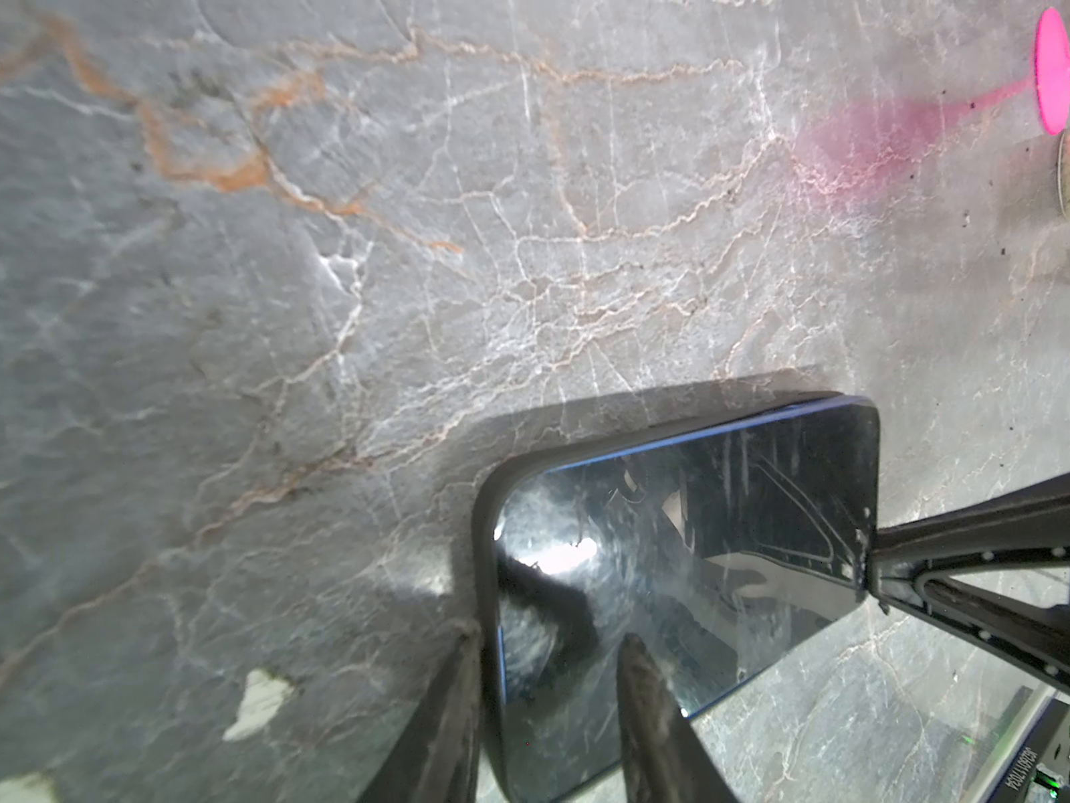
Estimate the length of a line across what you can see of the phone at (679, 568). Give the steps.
Real span: about 7.5 cm
Opposite edges: (650, 429), (709, 704)
Span in pixels = sqrt((709 - 650)^2 + (704 - 429)^2) = 281 px
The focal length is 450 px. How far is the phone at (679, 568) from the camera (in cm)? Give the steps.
Distance from the camera = focal length * real span / span in pixels = 450 * 7.5 / 281 = 12.0 cm
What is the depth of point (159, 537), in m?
0.071
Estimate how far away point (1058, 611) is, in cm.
15.0
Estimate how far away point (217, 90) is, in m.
0.073
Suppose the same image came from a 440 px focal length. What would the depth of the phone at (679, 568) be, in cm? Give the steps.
Distance from the camera = focal length * real span / span in pixels = 440 * 7.5 / 281 = 11.7 cm
